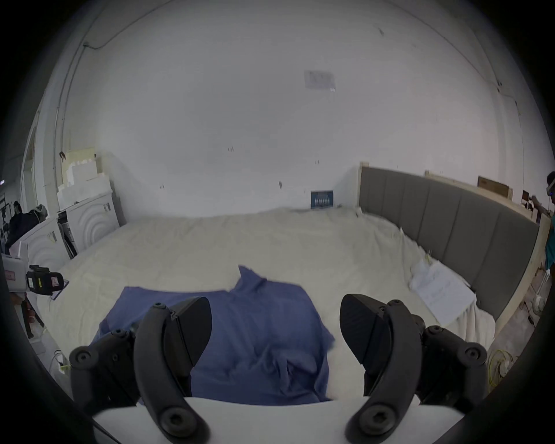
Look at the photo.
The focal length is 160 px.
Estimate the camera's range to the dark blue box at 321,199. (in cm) 122.4 cm.
